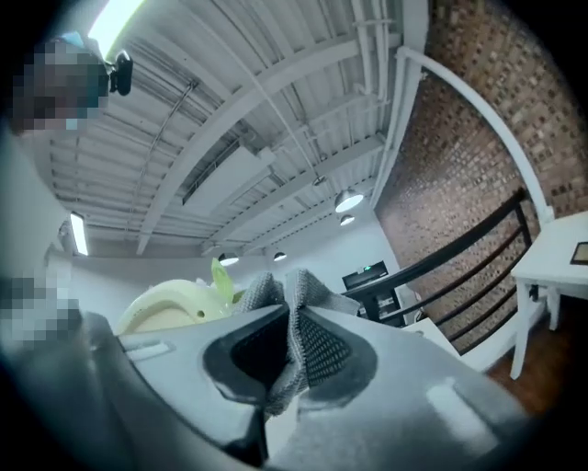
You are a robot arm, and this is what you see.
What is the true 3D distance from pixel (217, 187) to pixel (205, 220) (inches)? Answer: Approx. 60.6 inches.
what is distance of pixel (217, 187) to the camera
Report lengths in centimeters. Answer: Approx. 175.6 centimeters.
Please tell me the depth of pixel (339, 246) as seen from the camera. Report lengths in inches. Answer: Approx. 223.6 inches.
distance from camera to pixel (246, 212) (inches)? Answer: Approx. 124.8 inches.
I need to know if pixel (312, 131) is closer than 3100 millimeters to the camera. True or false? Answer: True.
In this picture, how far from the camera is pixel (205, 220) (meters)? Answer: Approx. 2.888 meters.
